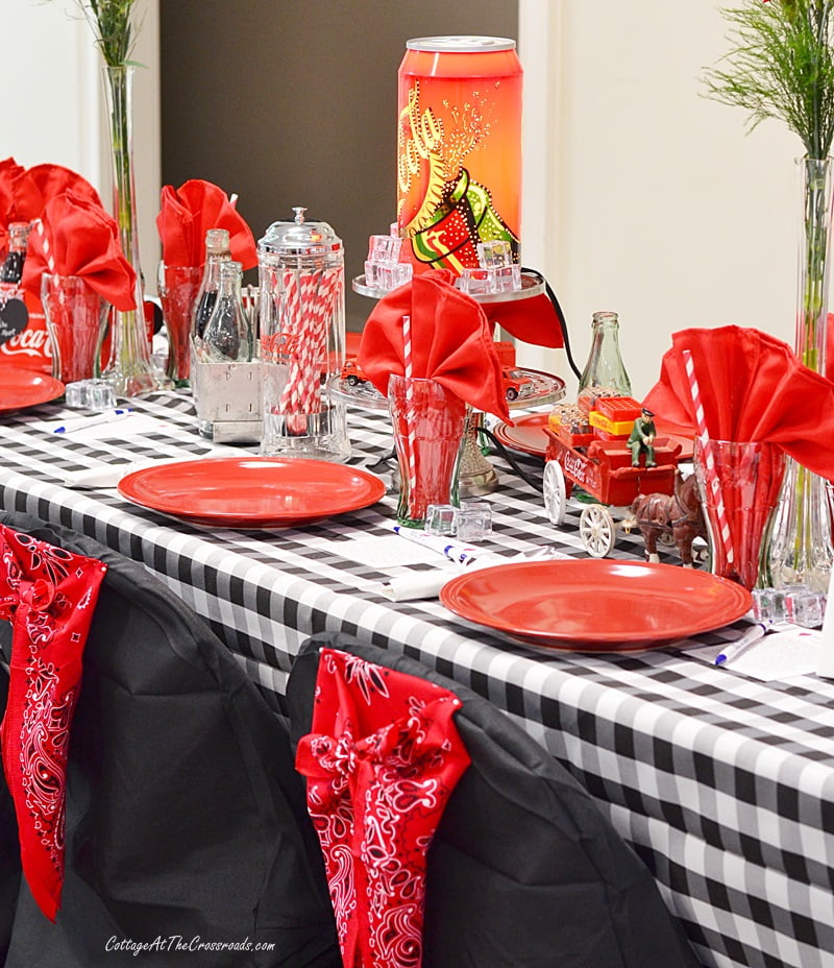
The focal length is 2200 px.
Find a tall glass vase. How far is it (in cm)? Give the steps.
Location: (127, 323)
Endpoints: (118, 67), (133, 395)
Size in pixels = √((133 − 118)² + (395 − 67)²) = 328 px
Physical size ≈ 40.6 cm
Distance from the camera = focal length × physical size / size in pixels = 2200 × 40.6 / 328 = 272.3 cm
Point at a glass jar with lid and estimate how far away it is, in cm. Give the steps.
Location: (301, 339)
Endpoints: (299, 208), (303, 456)
Size in pixels = √((303 − 299)² + (456 − 208)²) = 248 px
Physical size ≈ 26.9 cm
Distance from the camera = focal length × physical size / size in pixels = 2200 × 26.9 / 248 = 238.6 cm
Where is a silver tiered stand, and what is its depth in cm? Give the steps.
Location: (472, 453)
Endpoints: (335, 378), (554, 403)
Size in pixels = √((554 − 335)² + (403 − 378)²) = 220 px
Physical size ≈ 23.2 cm
Distance from the camera = focal length × physical size / size in pixels = 2200 × 23.2 / 220 = 232.0 cm
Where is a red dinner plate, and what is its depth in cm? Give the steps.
Location: (596, 602)
Endpoints: (440, 600), (751, 604)
Size in pixels = √((751 − 440)² + (604 − 600)²) = 311 px
Physical size ≈ 27.3 cm
Distance from the camera = focal length × physical size / size in pixels = 2200 × 27.3 / 311 = 193.1 cm
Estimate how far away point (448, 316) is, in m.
2.132
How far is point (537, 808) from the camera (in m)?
1.698
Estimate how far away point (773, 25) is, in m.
1.938
